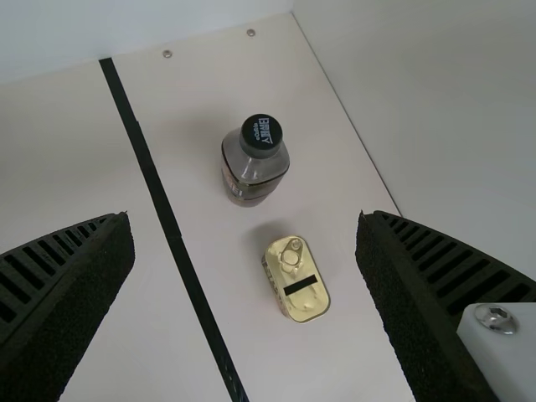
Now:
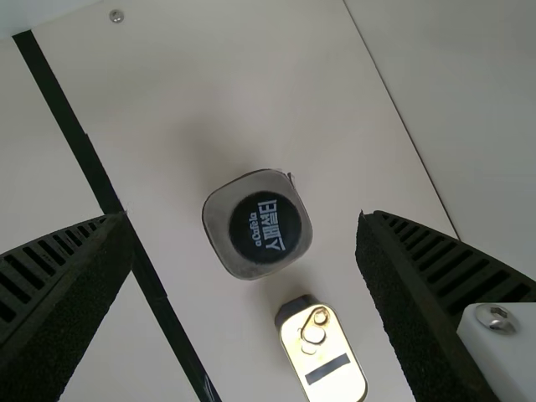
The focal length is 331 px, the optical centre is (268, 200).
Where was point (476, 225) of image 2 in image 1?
[408, 197]
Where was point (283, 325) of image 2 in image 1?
[267, 251]
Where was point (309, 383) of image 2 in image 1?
[286, 294]
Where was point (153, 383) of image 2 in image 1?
[164, 303]
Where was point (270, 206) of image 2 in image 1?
[264, 122]
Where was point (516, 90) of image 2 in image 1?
[410, 91]
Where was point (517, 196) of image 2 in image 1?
[424, 162]
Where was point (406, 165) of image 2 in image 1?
[359, 159]
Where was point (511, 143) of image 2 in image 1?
[414, 126]
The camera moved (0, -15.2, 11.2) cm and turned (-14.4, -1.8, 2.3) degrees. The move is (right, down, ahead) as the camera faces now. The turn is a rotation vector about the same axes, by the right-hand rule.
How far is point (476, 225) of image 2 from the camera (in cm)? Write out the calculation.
Same point in image 1: (408, 197)
Lens distortion: small
Corrected for the turn = (408, 197) rotated by (14.4, 1.8, -2.3) degrees = (424, 105)
Shift in y = 105 - 225 = -120 px
Pixels from centre = 105 - 200 = -95 px
Depth = (focal length * move down - pixels from centre * move ahead) / shift = (331 * (-15.2) - (-95) * 11.2) / (-120) = (-5031.2 - (-1064)) / (-120) = -3967.2 / (-120) = 33.1 cm
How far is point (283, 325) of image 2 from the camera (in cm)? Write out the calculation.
Same point in image 1: (267, 251)
Lens distortion: small
Corrected for the turn = (267, 251) rotated by (14.4, 1.8, -2.3) degrees = (278, 167)
Shift in y = 167 - 325 = -158 px
Pixels from centre = 167 - 200 = -33 px
Depth = (focal length * move down - pixels from centre * move ahead) / shift = (331 * (-15.2) - (-33) * 11.2) / (-158) = (-5031.2 - (-369.6)) / (-158) = -4661.6 / (-158) = 29.5 cm
